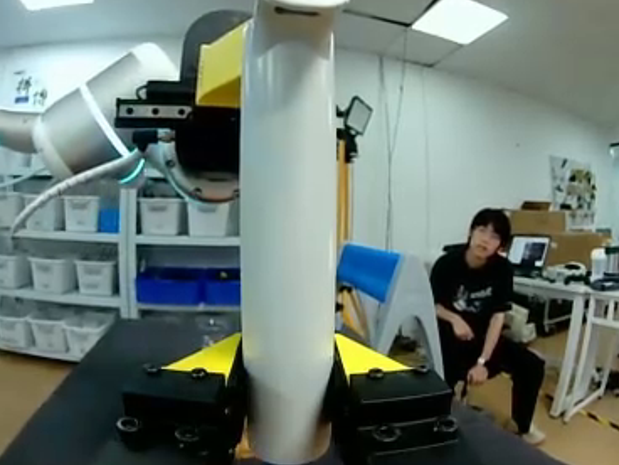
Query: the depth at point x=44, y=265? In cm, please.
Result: 184.7
